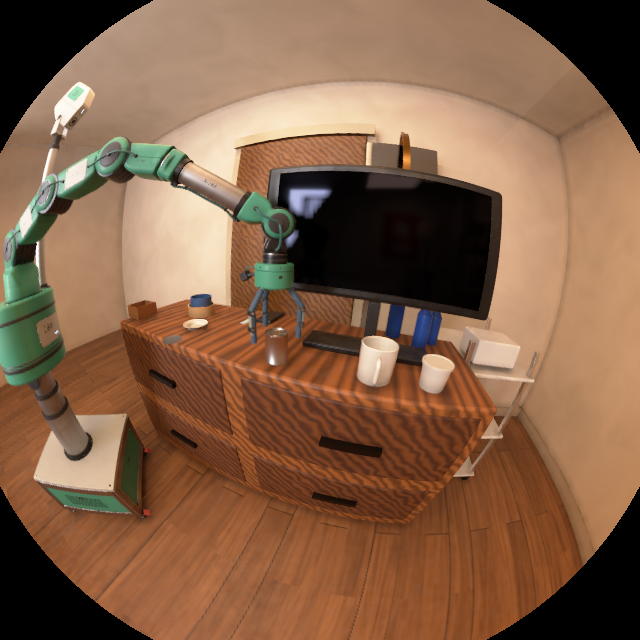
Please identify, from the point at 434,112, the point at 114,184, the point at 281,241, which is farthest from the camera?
the point at 114,184

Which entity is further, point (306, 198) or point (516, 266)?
point (516, 266)

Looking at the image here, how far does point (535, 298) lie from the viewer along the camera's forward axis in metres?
1.066

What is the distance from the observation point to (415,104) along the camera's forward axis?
2.980 ft

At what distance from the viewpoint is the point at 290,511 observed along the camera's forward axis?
0.741 meters

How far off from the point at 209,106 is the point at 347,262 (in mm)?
2255

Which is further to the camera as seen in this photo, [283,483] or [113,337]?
[113,337]

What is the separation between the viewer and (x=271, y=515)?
70.5 centimetres

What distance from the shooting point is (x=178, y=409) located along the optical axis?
773mm

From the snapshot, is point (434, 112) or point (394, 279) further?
point (434, 112)

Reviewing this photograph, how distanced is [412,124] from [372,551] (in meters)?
2.451

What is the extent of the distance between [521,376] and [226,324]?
1.324 meters

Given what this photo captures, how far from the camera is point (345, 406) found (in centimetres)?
51.5

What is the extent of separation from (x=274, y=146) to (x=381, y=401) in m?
1.695

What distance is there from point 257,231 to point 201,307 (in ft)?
2.564

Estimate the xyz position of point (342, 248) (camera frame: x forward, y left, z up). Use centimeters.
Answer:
(63.5, -6.8, 21.7)

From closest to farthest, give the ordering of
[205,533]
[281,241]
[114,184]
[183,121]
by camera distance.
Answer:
[281,241], [205,533], [183,121], [114,184]

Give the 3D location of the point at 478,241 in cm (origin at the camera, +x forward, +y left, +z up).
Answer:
(51.1, -48.4, 24.0)

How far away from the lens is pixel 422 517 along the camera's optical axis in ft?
2.212

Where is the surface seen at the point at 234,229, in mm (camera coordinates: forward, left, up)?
(1467, 650, 688)

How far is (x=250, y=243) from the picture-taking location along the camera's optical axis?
146.6cm

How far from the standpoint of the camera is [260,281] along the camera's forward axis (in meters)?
0.503

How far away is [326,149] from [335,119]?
1.104 ft
